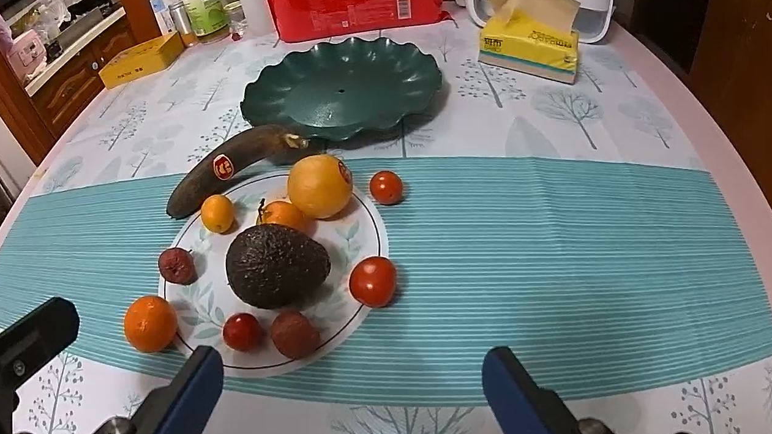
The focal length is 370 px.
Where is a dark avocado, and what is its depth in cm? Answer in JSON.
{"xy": [278, 275], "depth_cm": 23.9}
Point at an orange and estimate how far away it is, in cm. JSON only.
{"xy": [150, 322], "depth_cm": 24.6}
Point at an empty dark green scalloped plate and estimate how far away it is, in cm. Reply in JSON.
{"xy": [341, 95], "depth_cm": 42.4}
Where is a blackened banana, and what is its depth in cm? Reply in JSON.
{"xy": [228, 170], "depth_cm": 34.2}
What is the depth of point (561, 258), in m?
0.26
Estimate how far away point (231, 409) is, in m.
0.23
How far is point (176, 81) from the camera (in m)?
0.57
